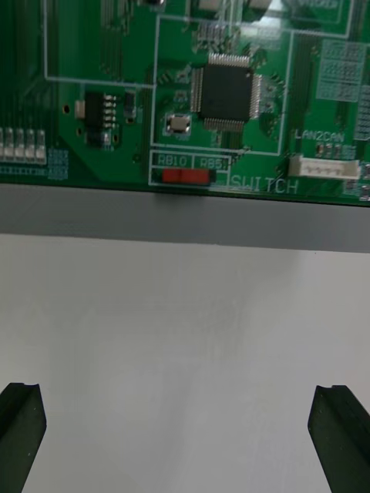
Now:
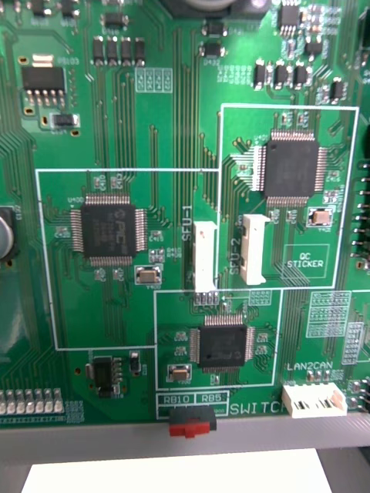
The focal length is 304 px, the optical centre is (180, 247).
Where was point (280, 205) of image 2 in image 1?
out of view
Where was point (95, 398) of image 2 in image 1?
[82, 149]
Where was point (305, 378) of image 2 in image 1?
[314, 151]
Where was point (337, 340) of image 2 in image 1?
[349, 107]
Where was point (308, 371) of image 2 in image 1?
[318, 143]
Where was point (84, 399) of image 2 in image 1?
[70, 148]
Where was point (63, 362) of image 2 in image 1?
[51, 96]
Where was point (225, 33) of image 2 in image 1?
out of view
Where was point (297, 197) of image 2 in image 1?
out of view
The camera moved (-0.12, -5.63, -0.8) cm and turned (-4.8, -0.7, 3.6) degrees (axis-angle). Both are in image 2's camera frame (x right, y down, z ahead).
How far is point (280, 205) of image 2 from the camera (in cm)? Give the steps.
Match in image 1: out of view, so can't triangulate
Estimated depth ≈ 5.7 cm
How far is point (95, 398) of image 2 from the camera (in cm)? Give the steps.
Match in image 1: (82, 149)
Lens distortion: small
With the camera's turn undone = (82, 149) rotated by (4.8, 0.7, -3.6) degrees = (76, 127)
Parallax in y = 127 − 398 = -271 px
Pixels from centre = 127 − 247 = -120 px
Depth = (focal length × move down − pixels from centre × move ahead) / parallax = (304 × (-5.63) − (-120) × (-0.8)) / (-271) = (-1711.52 − 96) / (-271) = -1807.52 / (-271) = 6.7 cm
